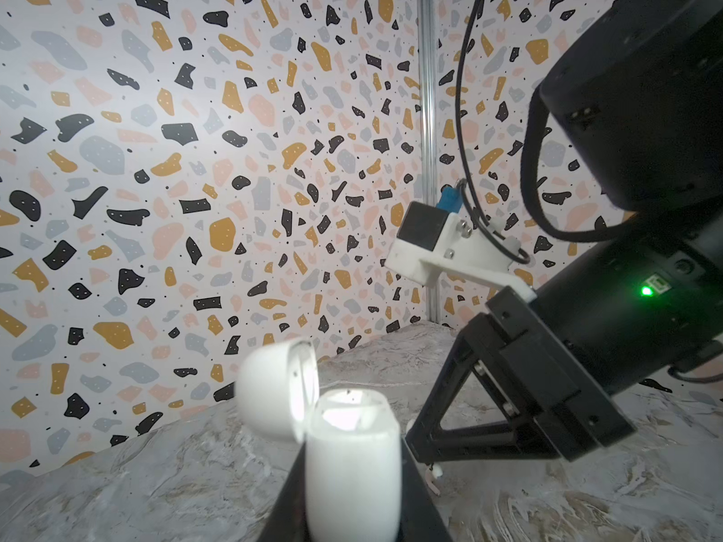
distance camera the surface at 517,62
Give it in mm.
~764 millimeters
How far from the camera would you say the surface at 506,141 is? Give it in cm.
~81 centimeters
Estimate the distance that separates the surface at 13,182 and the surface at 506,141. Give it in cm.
~97 centimeters
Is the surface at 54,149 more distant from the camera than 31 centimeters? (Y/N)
Y
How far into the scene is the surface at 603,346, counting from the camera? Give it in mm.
~135 millimeters
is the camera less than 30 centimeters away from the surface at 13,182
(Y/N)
N
